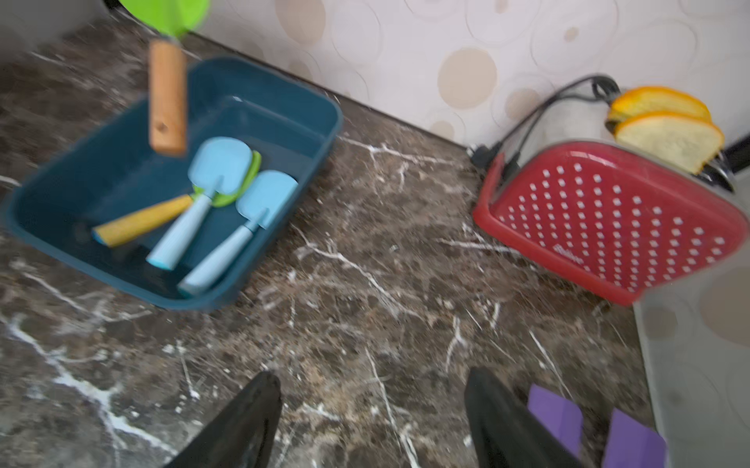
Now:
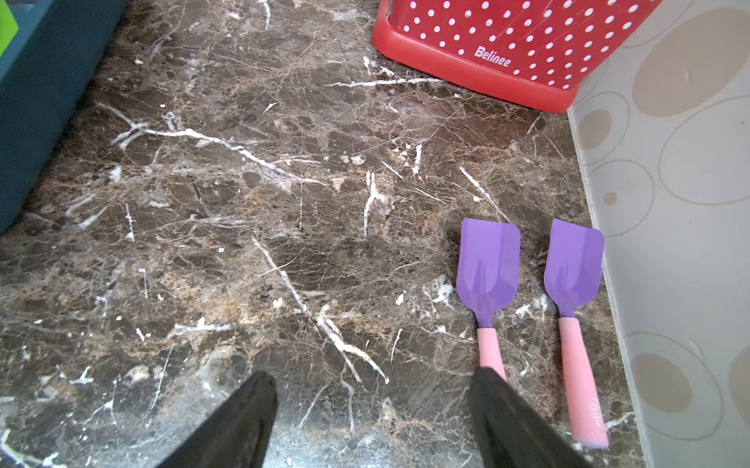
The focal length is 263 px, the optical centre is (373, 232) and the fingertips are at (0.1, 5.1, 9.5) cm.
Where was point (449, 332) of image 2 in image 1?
out of view
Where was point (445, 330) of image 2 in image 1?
out of view
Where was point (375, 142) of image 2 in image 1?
[463, 293]
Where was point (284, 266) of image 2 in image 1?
[383, 380]
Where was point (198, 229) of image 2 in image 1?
[332, 331]
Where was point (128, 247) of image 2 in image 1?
[288, 331]
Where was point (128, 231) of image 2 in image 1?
[290, 319]
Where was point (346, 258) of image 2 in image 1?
[429, 387]
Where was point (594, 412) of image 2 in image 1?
out of view
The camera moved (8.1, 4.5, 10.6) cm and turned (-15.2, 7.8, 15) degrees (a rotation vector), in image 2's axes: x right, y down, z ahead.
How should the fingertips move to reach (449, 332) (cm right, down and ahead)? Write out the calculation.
Same point in image 1: out of view, so can't triangulate
Depth by eye ≈ 25.8 cm
Right of the camera ≈ 7.5 cm
Down from the camera ≈ 9.1 cm
Offset = (right, down, depth) - fingertips = (7.5, 9.1, 25.8) - (0.1, 5.1, 9.5) = (7.4, 4.0, 16.3) cm
Is that point where the fingertips would close? no
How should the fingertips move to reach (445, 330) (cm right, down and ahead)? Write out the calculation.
Same point in image 1: out of view, so can't triangulate
Depth by eye ≈ 25.8 cm
Right of the camera ≈ 7.1 cm
Down from the camera ≈ 9.0 cm
Offset = (right, down, depth) - fingertips = (7.1, 9.0, 25.8) - (0.1, 5.1, 9.5) = (7.0, 3.9, 16.3) cm
Is that point where the fingertips would close? no
